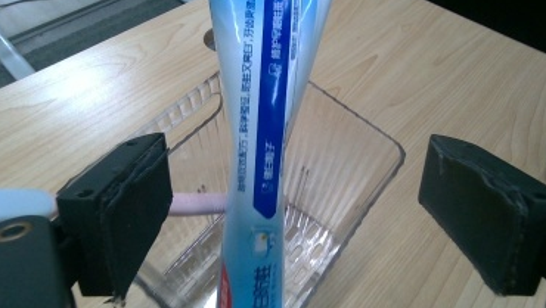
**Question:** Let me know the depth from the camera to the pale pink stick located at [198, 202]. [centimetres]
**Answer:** 15.6 centimetres.

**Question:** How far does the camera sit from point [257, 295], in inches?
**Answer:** 5.7 inches.

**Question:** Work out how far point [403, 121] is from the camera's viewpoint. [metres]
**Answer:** 0.294 metres.

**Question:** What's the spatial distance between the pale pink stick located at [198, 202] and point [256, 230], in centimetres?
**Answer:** 3.6 centimetres.

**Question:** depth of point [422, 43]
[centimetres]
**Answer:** 36.7 centimetres.

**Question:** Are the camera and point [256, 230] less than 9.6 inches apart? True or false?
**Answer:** True.

